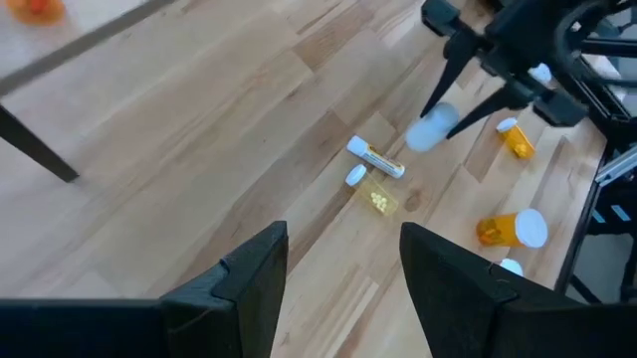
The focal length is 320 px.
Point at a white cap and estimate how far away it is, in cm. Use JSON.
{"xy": [531, 230], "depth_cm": 37.2}
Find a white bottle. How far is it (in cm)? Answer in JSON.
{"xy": [432, 127], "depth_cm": 36.1}
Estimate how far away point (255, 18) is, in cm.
37.0
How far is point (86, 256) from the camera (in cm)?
26.3
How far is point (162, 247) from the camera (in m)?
0.29
